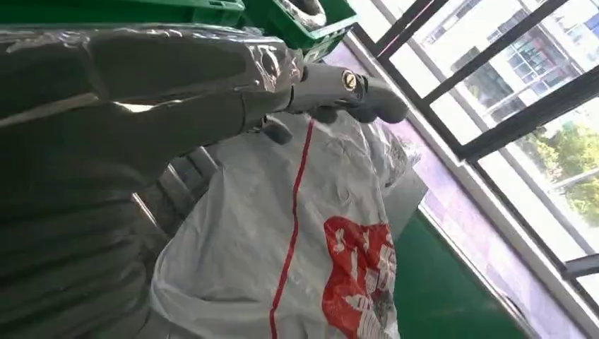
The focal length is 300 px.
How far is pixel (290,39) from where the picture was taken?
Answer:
21.3 in
